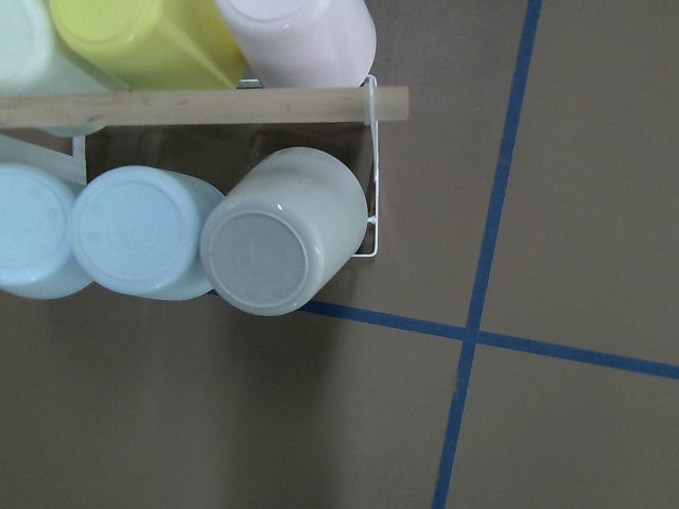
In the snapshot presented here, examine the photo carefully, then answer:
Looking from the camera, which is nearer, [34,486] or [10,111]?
[10,111]

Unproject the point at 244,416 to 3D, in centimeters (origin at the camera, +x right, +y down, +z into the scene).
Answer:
(-7.4, 12.6, 37.9)

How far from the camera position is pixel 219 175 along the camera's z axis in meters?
0.37

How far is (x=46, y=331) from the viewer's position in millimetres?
387

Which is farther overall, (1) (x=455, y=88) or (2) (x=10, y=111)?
(1) (x=455, y=88)

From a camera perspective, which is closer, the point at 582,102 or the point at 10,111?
the point at 10,111

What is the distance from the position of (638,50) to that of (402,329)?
0.870 feet

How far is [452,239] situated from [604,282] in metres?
0.11

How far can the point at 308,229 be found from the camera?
20.9 cm

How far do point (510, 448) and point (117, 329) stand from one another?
0.31m

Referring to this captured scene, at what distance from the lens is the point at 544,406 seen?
36.4 centimetres

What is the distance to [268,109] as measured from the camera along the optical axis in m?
0.20

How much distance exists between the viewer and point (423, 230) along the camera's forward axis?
36.7 cm

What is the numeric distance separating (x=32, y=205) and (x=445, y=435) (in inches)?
12.10

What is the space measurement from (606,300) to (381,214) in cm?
17.6

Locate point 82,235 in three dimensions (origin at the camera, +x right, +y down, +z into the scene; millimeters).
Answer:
(-111, -7, 211)

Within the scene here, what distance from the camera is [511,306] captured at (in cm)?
36.4

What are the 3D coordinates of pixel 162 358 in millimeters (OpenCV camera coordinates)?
(-138, 83, 382)

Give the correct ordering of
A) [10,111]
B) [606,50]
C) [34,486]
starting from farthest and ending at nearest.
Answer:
[34,486] → [606,50] → [10,111]

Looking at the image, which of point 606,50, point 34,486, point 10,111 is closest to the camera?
point 10,111

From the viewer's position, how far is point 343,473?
375mm

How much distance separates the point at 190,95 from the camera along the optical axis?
0.655 ft

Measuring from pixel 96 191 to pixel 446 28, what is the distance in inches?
10.82
